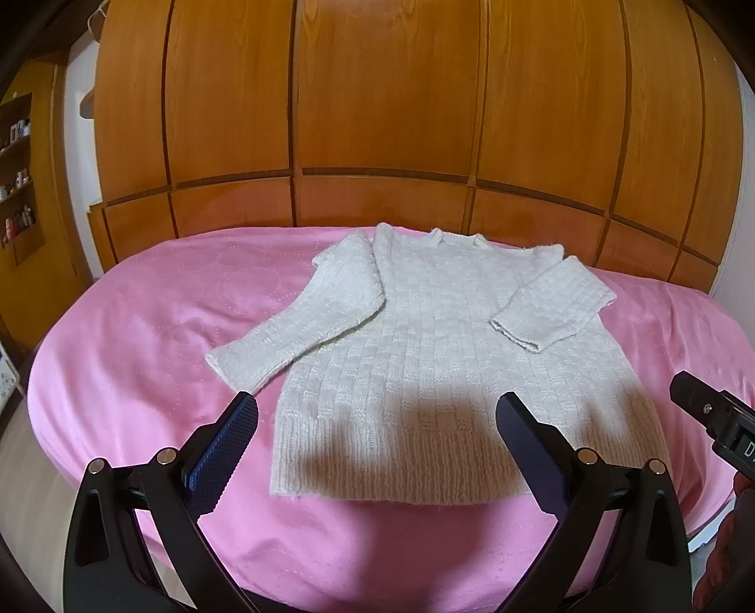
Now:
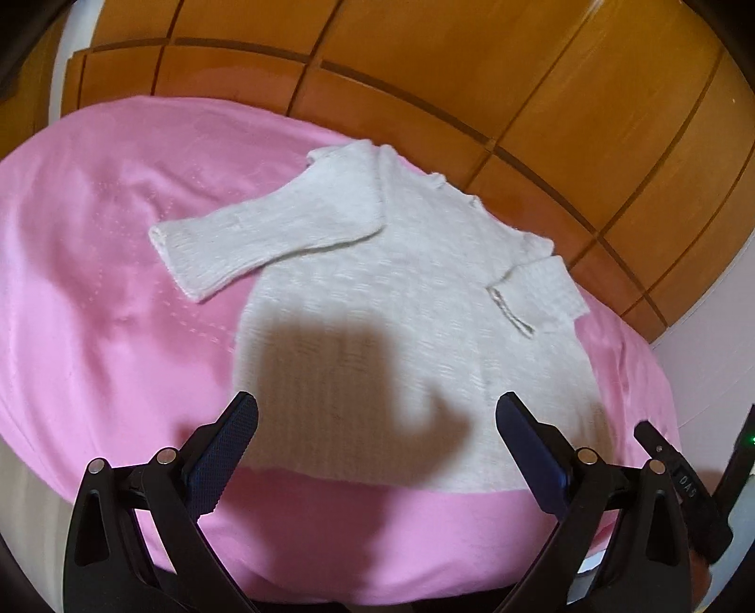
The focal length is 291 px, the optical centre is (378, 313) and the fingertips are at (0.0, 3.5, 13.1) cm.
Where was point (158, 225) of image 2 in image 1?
[211, 352]
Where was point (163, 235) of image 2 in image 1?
[215, 358]
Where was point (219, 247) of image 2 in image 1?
[256, 358]
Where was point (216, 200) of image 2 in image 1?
[251, 321]
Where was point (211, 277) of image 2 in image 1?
[253, 380]
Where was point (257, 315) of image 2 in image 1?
[288, 399]
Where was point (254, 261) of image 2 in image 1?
[281, 363]
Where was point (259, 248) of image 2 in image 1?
[284, 352]
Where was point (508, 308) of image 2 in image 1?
[510, 333]
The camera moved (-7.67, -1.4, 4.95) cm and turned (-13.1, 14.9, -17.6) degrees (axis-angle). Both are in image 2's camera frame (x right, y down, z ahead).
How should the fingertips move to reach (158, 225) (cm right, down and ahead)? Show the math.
In image 1: (211, 352)
Lens distortion: too large to triangulate
Estimated depth: about 17.3 cm
Right of the camera: about -17.4 cm
Down from the camera: about -6.9 cm
From the fingertips = (right, down, depth) - fingertips = (-17.4, -6.9, 17.3) - (0.0, 3.5, 13.1) = (-17.4, -10.4, 4.2) cm
Is that point where the fingertips would close? no
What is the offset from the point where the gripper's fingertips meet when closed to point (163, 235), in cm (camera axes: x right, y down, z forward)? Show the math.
In image 1: (215, 358)
Lens distortion: too large to triangulate
Estimated depth: about 17.0 cm
Right of the camera: about -16.3 cm
Down from the camera: about -5.9 cm
From the fingertips = (right, down, depth) - fingertips = (-16.3, -5.9, 17.0) - (0.0, 3.5, 13.1) = (-16.3, -9.4, 3.9) cm
Is that point where the fingertips would close? no
